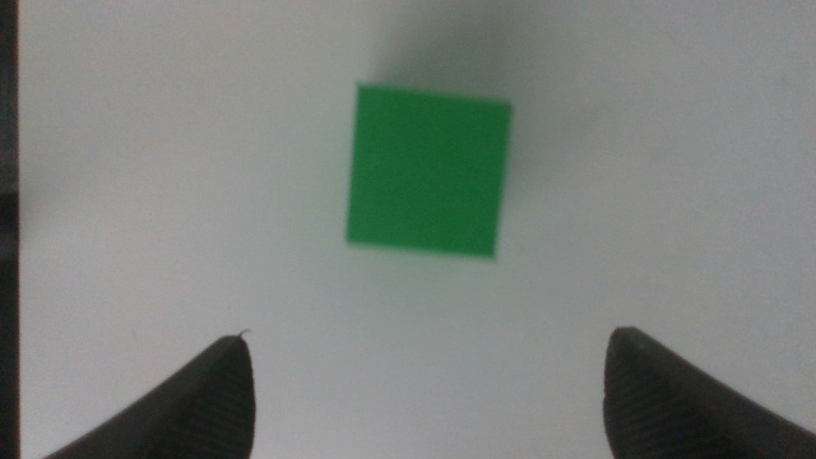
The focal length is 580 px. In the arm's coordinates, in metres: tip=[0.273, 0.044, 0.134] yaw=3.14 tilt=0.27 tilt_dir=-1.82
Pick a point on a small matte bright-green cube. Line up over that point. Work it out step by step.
Small matte bright-green cube: at (429, 135)
Where the gripper would land: (402, 265)
Gap right in the image ≈ 0.008 m
Gap up in the image ≈ 0.050 m
Image right, in the arm's axes = (cos(yaw), sin(yaw)) = (cos(3.14), sin(3.14)) = (-1.000, 0.002)
Image up, in the arm's axes = (-sin(yaw), cos(yaw)) = (-0.002, -1.000)
Move = gap right × image right + gap up × image up = 0.008 × (-1.000, 0.002) + 0.050 × (-0.002, -1.000) = (-0.008, -0.050) m
Target = tip + move = (0.273, 0.044) + (-0.008, -0.050) = (0.265, -0.006) m
Distance to move = √((-0.008)² + (-0.050)²) = 0.051 m
Lined up before moving (within 0.02 m)? 0.051 ≥ 0.02, so no
